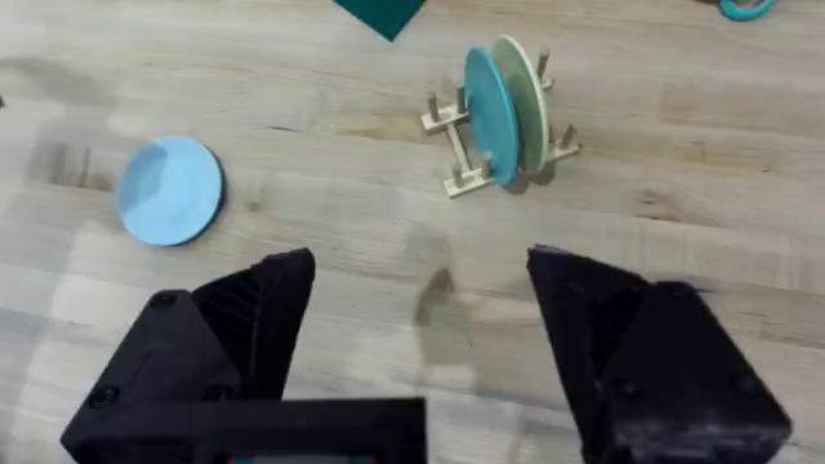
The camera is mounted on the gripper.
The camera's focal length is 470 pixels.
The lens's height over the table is 444 mm.
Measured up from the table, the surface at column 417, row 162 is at 0 mm.
